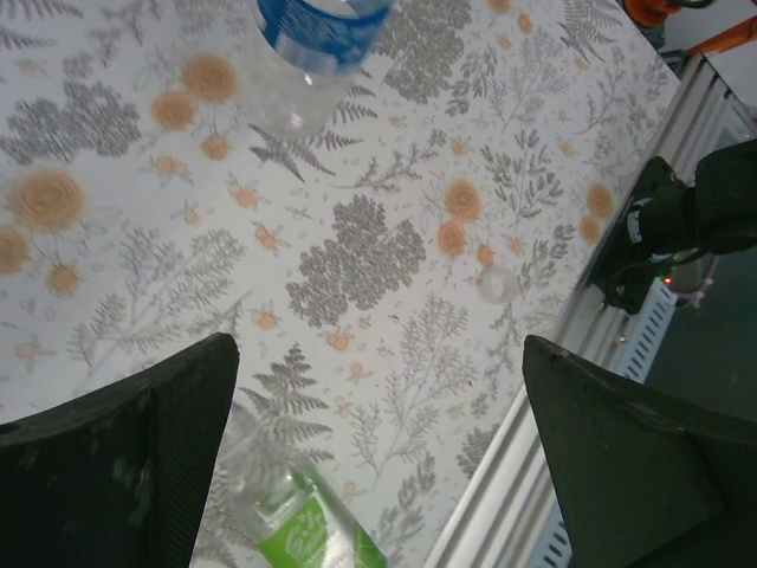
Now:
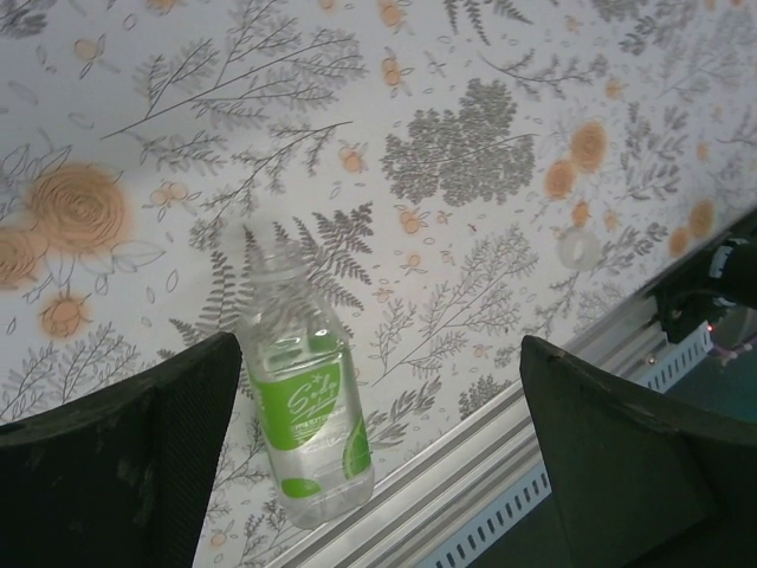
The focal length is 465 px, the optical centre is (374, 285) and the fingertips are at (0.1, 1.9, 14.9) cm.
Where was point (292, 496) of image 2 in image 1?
out of view
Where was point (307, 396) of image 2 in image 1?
[300, 537]
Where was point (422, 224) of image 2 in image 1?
[349, 336]
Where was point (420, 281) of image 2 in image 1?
[370, 382]
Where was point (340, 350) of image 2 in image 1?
[312, 484]
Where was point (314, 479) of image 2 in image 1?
out of view
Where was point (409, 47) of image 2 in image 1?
[271, 212]
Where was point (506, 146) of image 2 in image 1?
[390, 239]
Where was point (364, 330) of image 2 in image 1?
[342, 447]
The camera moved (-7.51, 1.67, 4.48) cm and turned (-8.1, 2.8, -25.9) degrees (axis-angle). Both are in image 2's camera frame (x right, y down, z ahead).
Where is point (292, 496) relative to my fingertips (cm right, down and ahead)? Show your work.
Same point in image 1: out of view, so can't triangulate
Estimated depth ~ 25.4 cm
Right of the camera = (x - centre x) * depth / focal length = (292 - 374) * 25.4 / 465 = -4.5 cm
Down from the camera = (y - centre y) * depth / focal length = (496 - 285) * 25.4 / 465 = 11.5 cm
Offset = (right, down, depth) - fingertips = (-4.5, 11.5, 25.4) - (0.1, 1.9, 14.9) = (-4.6, 9.6, 10.5) cm
Between the fingers? no
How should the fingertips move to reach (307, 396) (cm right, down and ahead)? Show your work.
Same point in image 1: (300, 537)
Lens distortion: small
Without the rotation = (300, 537) rotated by (8.1, -2.8, 25.9) degrees = (198, 404)
Parallax in x = 198 - 307 = -109 px
Pixels from centre = 198 - 374 = -176 px
Depth = (focal length * move right - pixels from centre * move ahead) / parallax = (465 * (-7.51) - (-176) * 4.48) / (-109) = (-3492.15 - (-788.48)) / (-109) = -2703.67 / (-109) = 24.8 cm
Right of the camera = (x - centre x) * depth / focal length = (307 - 374) * 24.8 / 465 = -3.6 cm
Down from the camera = (y - centre y) * depth / focal length = (396 - 285) * 24.8 / 465 = 5.9 cm
Offset = (right, down, depth) - fingertips = (-3.6, 5.9, 24.8) - (0.1, 1.9, 14.9) = (-3.7, 4.0, 9.9) cm
Between the fingers? no
